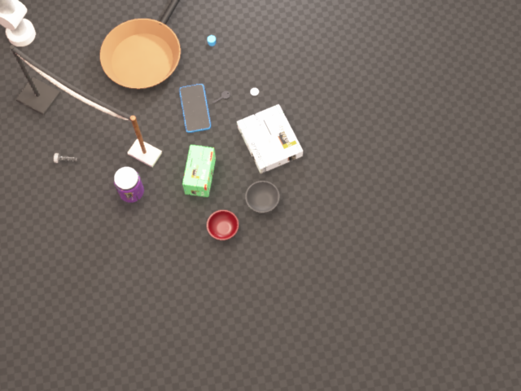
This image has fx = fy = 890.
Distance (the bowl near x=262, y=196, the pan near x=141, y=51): 2 ft
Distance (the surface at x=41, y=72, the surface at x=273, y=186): 2 ft
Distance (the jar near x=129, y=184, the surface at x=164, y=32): 2 ft
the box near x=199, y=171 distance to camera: 8 ft
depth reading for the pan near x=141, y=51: 9 ft
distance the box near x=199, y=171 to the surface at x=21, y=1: 3 ft
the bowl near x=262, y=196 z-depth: 8 ft
